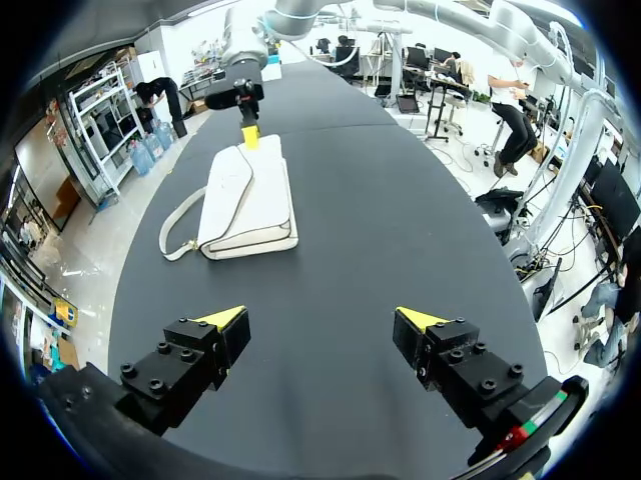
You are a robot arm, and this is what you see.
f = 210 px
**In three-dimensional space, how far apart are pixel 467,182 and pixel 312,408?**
205.8 centimetres

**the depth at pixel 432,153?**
42.8 centimetres

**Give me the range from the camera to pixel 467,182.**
155.8 centimetres

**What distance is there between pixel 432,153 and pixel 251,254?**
45.0 centimetres

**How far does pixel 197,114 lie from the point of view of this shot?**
382.0 centimetres

